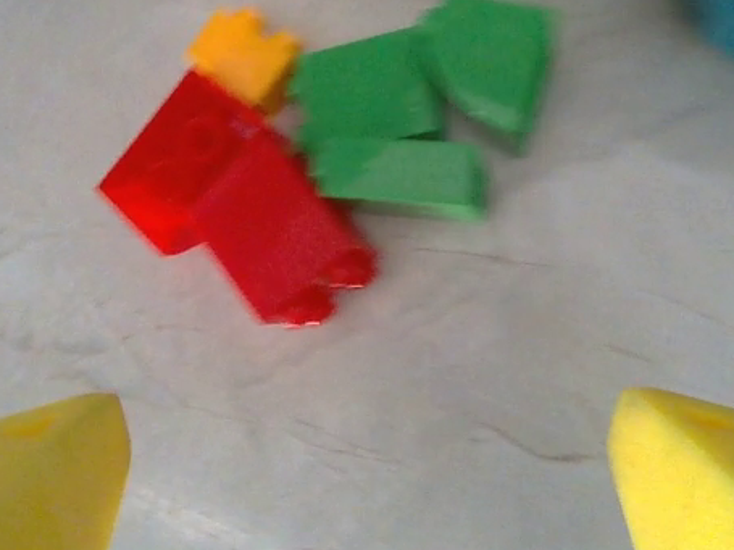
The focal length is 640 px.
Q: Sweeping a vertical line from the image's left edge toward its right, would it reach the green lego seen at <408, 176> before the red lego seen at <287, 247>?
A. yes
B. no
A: B. no
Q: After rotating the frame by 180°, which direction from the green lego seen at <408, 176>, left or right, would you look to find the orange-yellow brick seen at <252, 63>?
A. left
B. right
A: B. right
